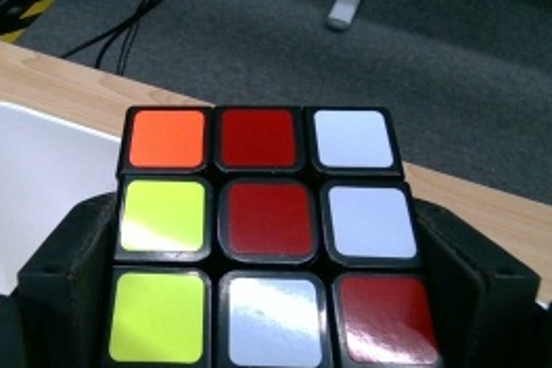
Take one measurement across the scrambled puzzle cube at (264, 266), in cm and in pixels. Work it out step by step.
True span ≈ 5.7 cm
Edges: (113, 264), (420, 269)
Apparent span = √((420 - 113)² + (269 - 264)²) = 307 px
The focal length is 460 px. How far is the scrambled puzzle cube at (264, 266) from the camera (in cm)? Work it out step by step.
Distance from the camera = focal length × true span / apparent span = 460 × 5.7 / 307 = 8.5 cm
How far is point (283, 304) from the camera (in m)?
0.08
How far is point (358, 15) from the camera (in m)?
1.41
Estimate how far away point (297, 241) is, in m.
0.09
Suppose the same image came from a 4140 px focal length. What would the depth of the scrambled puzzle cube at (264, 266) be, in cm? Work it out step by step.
Distance from the camera = focal length × true span / apparent span = 4140 × 5.7 / 307 = 76.9 cm
